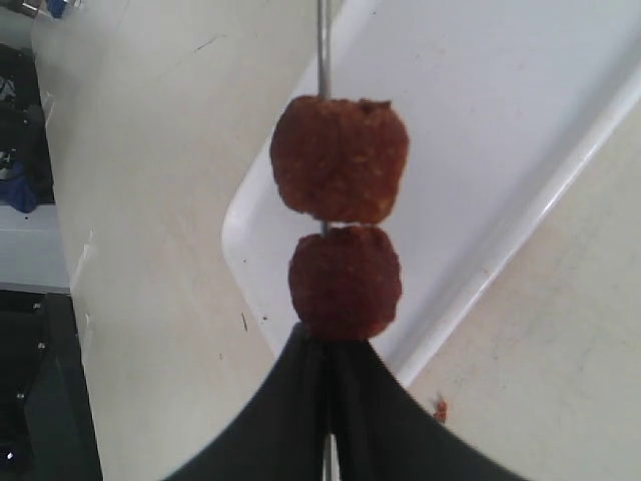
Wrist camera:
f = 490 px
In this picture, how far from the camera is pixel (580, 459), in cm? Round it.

Its depth is about 16 cm.

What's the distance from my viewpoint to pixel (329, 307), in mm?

Depth: 98 mm.

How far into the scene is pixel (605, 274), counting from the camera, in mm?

Around 170 mm.

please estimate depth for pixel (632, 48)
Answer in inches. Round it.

Approximately 7 in.

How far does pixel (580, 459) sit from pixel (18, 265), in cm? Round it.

Somewhere around 141 cm.

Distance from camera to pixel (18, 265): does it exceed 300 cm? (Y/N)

N.

